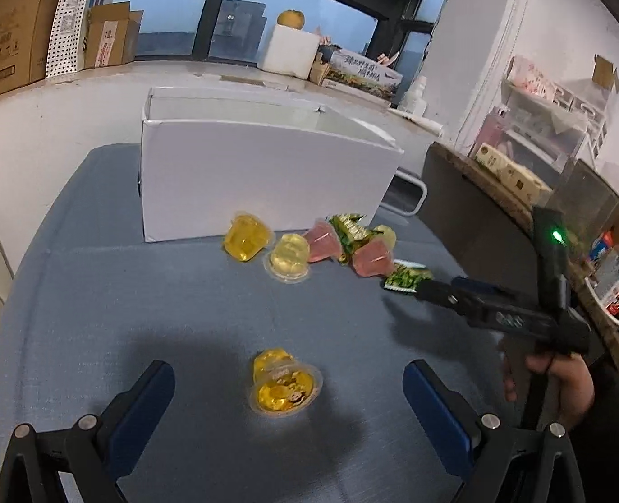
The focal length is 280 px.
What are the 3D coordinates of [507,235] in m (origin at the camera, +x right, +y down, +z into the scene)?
(0.889, -0.097, 1.015)

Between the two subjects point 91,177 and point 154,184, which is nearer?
point 154,184

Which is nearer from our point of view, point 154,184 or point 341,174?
point 154,184

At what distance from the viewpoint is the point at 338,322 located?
0.23 m

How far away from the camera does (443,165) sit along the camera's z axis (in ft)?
2.65

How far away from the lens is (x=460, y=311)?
0.587ft

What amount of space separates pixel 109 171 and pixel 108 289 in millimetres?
231

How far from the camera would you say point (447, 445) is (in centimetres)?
6.4

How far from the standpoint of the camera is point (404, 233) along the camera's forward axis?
0.41 m

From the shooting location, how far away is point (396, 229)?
406mm

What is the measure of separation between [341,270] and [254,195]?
11.8 cm

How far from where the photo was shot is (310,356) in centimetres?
19.8

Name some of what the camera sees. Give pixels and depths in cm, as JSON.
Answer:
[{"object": "lone yellow jelly cup", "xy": [285, 387], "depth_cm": 15.3}, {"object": "white box", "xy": [259, 181], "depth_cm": 24.9}, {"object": "table", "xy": [116, 307], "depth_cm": 17.0}]

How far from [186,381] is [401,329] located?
0.20m

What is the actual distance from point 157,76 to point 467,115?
0.84 metres

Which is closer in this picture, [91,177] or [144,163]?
[144,163]

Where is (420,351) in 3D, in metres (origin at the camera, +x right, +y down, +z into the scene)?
(0.107, 0.092, 0.236)

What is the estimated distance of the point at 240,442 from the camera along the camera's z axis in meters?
0.13
